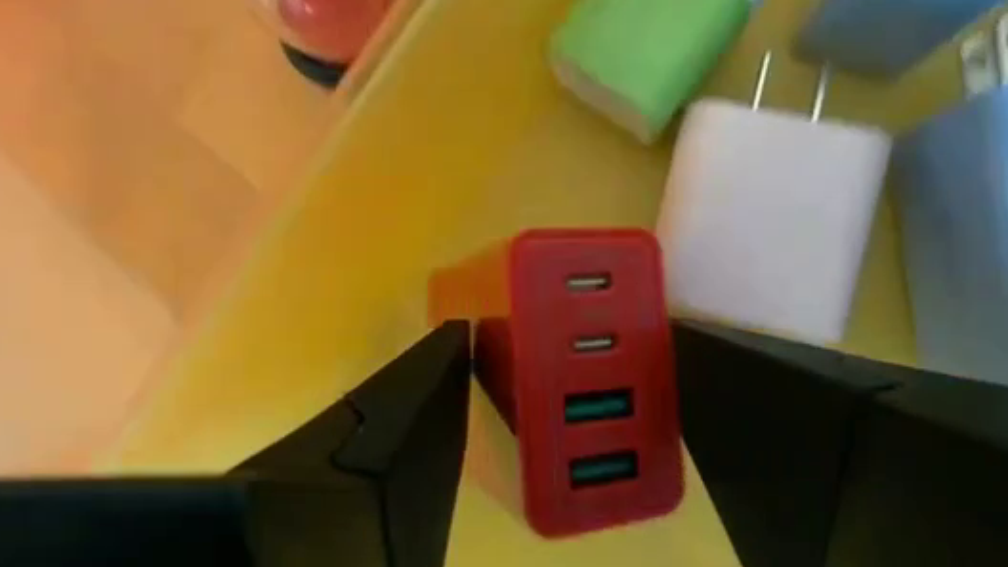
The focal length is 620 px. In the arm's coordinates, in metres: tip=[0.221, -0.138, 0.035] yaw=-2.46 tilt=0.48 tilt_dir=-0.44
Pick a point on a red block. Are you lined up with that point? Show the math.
Red block: pixel (560, 293)
Where the gripper would land: (576, 348)
Gap right in the image ≈ 0.000 m
Gap up in the image ≈ 0.010 m
Image right, in the arm's axes = (cos(yaw), sin(yaw)) = (cos(-2.46), sin(-2.46)) = (-0.777, -0.630)
Image up, in the arm's axes = (-sin(yaw), cos(yaw)) = (0.630, -0.777)
Move = gap right × image right + gap up × image up = 0.000 × (-0.777, -0.630) + 0.010 × (0.630, -0.777) = (0.006, -0.008) m
New position = tip + move = (0.221, -0.138) + (0.006, -0.008) = (0.227, -0.146) m
Length of the move = √(0.006² + (-0.008)²) = 0.010 m
Lined up (within 0.02 m)? 0.010 < 0.02, so yes
